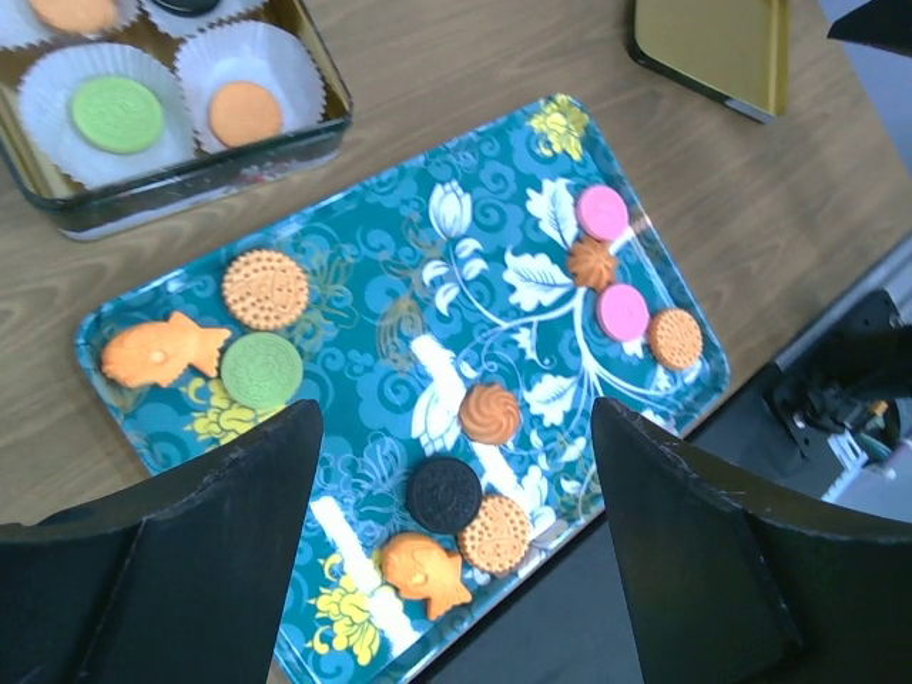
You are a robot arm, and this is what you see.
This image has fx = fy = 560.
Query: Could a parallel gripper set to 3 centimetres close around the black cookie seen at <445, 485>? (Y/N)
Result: N
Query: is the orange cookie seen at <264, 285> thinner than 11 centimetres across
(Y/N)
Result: Y
